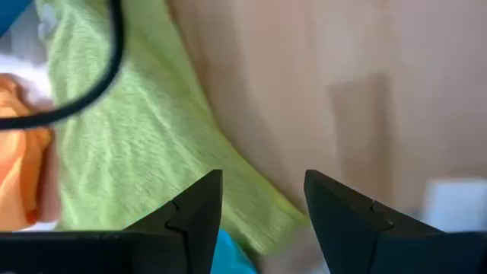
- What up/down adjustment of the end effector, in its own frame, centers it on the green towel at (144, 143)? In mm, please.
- The up/down move of the end effector in its own frame that lines it up with the green towel at (144, 143) is 21 millimeters down.
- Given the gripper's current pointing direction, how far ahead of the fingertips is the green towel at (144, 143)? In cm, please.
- 10.3 centimeters from the fingertips.
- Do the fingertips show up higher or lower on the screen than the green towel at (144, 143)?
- In the photo, the fingertips appear lower than the green towel at (144, 143).
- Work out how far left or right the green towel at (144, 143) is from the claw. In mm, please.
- From here, 98 millimeters left.
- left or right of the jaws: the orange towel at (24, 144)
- I'd say left.
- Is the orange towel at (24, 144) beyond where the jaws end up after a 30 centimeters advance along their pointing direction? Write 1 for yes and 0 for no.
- 0
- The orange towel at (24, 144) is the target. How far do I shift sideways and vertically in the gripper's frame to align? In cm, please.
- The gripper should go 25.8 centimeters left and 4.3 centimeters down.
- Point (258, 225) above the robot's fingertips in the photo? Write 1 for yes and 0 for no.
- 0.
